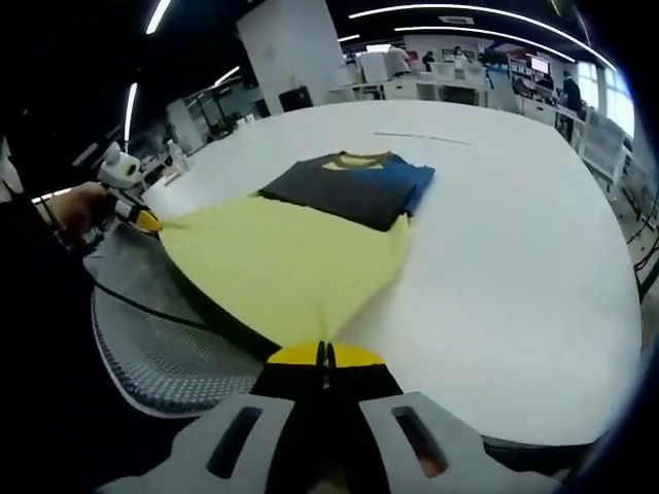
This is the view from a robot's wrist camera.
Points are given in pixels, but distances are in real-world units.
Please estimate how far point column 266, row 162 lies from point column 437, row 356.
The 3D distance between point column 266, row 162 and point column 437, row 356 comes to 0.66 m.
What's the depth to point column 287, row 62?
The z-distance from the camera to point column 287, row 62 is 2.16 m.
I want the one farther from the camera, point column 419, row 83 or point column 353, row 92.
Comparing point column 419, row 83 with point column 353, row 92, the object at greater depth is point column 353, row 92.
